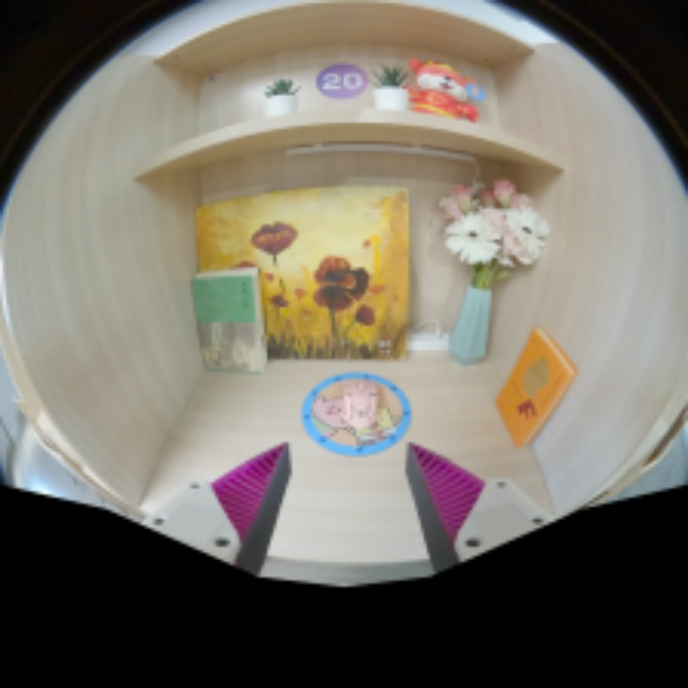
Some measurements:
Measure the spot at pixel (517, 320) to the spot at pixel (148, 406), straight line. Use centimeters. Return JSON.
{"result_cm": 78.1}
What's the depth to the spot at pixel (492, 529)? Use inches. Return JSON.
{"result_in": 2.4}
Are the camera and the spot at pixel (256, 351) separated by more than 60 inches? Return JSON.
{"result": false}
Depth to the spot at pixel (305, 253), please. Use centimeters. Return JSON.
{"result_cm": 55.4}
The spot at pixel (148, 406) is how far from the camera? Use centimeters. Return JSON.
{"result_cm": 40.9}
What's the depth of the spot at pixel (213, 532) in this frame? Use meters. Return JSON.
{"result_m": 0.064}
